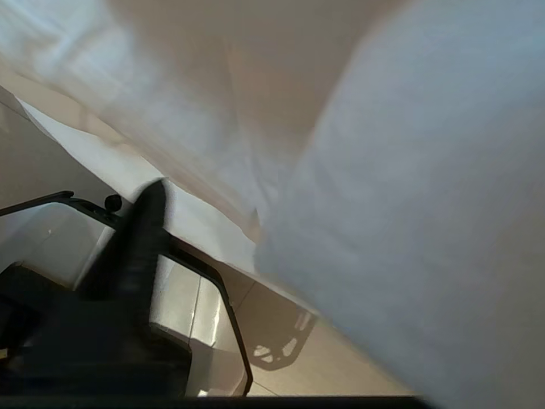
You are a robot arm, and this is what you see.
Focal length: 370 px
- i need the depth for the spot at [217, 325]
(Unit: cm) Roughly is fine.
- Maybe 51 centimeters.
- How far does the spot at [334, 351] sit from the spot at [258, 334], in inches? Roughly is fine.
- Approximately 7 inches.
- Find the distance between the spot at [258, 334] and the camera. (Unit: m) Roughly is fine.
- Maybe 0.79 meters.
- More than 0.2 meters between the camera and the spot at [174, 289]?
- yes
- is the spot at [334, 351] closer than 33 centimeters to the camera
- no
